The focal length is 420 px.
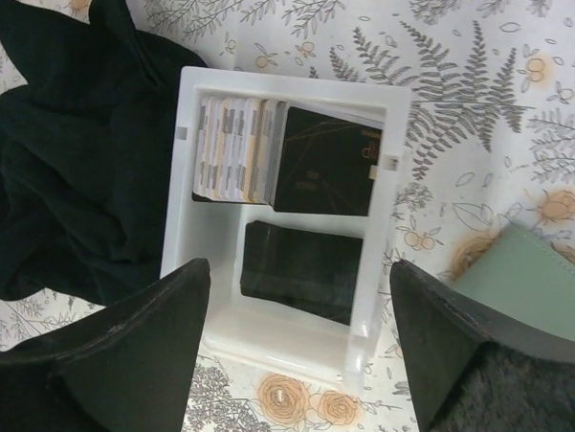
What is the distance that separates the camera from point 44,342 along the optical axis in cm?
7.6

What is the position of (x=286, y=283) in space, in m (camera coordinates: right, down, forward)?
(0.000, 0.047, 0.292)

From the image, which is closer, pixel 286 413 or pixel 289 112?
pixel 289 112

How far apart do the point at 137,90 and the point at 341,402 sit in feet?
0.815

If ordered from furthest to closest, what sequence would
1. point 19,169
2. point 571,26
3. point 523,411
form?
point 19,169 > point 571,26 > point 523,411

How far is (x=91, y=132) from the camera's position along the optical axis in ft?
0.803

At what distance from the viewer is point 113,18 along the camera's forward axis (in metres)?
0.259

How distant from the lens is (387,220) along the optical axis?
0.194 meters

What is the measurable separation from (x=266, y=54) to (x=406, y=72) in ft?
0.314

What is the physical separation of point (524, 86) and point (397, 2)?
0.093 meters

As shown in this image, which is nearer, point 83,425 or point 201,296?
point 83,425

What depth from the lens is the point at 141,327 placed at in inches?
3.47

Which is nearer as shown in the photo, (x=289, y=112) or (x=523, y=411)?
(x=523, y=411)

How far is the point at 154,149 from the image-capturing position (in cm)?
23.6

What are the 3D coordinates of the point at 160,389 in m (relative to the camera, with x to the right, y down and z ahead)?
(-0.030, 0.041, 0.099)

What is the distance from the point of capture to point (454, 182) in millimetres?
255

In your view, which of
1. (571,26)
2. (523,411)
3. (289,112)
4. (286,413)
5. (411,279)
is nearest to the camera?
(523,411)

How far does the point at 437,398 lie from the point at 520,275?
161 millimetres

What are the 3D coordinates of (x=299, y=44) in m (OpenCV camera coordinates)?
(0.009, -0.115, 0.278)

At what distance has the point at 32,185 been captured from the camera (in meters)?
0.260

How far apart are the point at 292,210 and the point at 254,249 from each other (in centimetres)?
8.6

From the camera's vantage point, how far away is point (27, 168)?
0.883 feet

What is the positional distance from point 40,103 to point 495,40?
0.274m
